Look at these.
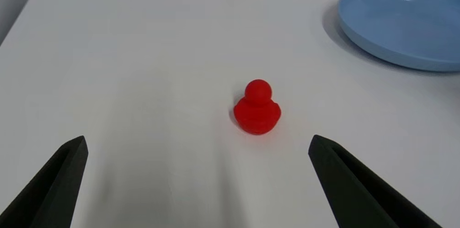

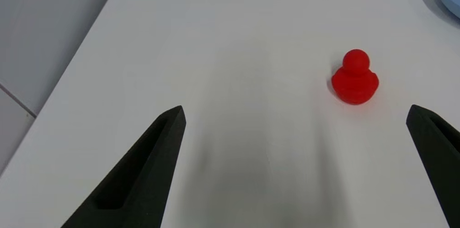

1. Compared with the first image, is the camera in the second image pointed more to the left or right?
left
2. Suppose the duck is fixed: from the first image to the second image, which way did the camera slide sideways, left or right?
left
